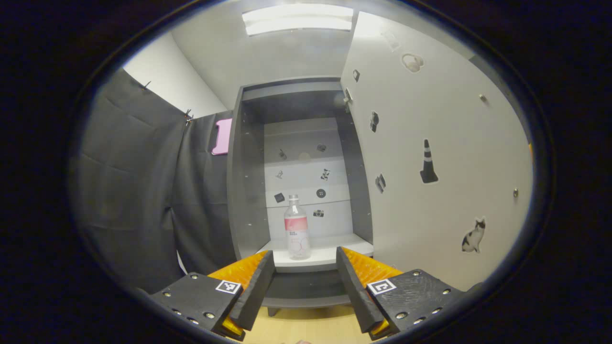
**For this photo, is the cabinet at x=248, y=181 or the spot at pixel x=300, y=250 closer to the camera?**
the spot at pixel x=300, y=250

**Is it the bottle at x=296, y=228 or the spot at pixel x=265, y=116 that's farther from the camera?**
the spot at pixel x=265, y=116

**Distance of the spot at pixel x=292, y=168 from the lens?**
685 mm

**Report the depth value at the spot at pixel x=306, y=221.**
384 mm

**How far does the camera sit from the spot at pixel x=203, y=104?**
1681 mm

